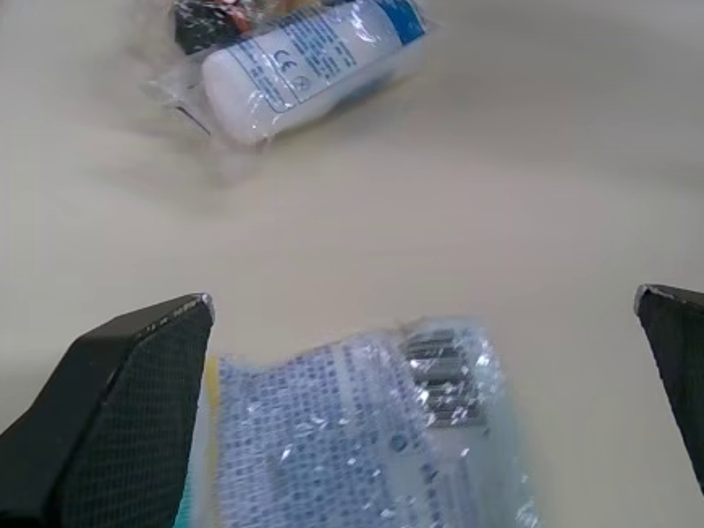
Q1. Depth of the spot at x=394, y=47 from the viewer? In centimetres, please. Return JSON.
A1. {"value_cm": 18.6}

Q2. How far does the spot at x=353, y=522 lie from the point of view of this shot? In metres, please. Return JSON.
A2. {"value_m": 0.119}

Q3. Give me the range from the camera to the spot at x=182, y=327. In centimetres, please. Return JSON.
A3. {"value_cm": 9.2}

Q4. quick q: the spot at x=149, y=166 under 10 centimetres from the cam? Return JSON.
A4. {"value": false}

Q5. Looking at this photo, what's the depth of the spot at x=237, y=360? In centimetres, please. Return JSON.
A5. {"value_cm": 14.7}

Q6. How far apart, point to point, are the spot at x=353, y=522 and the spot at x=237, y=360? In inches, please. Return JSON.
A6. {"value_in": 1.8}

